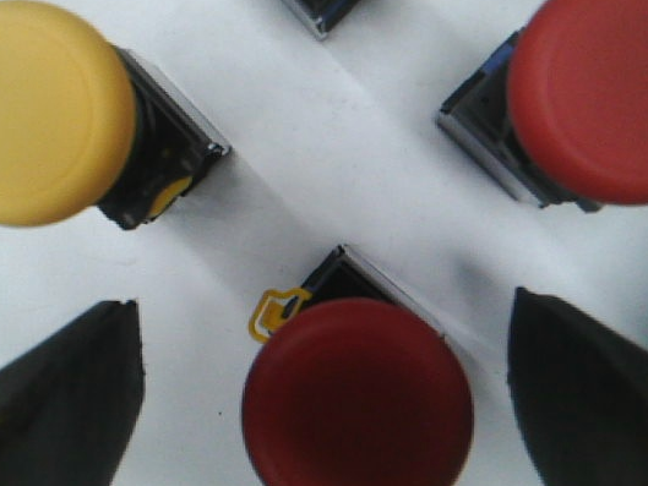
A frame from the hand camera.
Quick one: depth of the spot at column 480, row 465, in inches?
It's about 6.9in away.
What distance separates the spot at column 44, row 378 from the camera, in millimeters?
Roughly 81mm from the viewpoint.
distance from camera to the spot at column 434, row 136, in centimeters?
It's roughly 16.8cm from the lens.
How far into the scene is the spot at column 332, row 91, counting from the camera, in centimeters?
It's 16.9cm away.
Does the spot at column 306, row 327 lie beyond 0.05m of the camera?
Yep.
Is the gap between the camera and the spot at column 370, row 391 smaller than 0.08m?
Nope.
